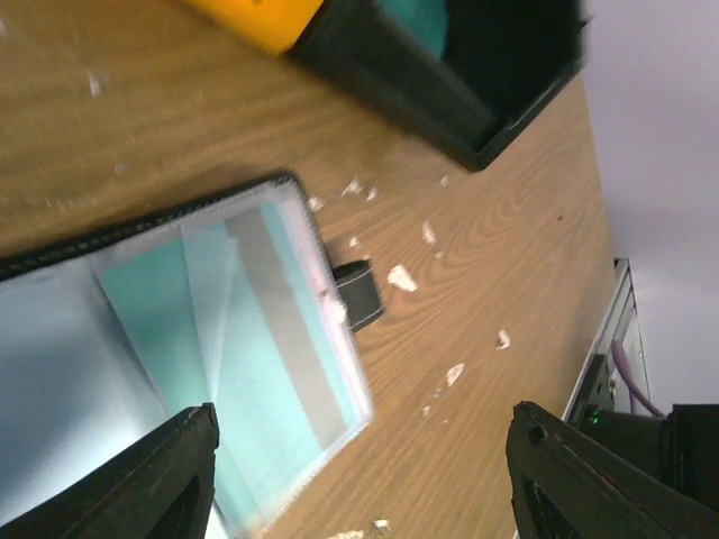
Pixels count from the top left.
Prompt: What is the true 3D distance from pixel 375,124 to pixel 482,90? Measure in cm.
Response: 5.7 cm.

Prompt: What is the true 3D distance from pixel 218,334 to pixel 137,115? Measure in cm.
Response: 6.6 cm.

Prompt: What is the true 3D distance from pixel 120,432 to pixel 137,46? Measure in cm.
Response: 10.5 cm.

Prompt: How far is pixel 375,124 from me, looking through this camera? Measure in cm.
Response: 20.4 cm.

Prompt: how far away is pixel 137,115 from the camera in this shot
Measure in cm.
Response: 12.3 cm.

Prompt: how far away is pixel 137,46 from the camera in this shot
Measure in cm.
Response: 12.4 cm.

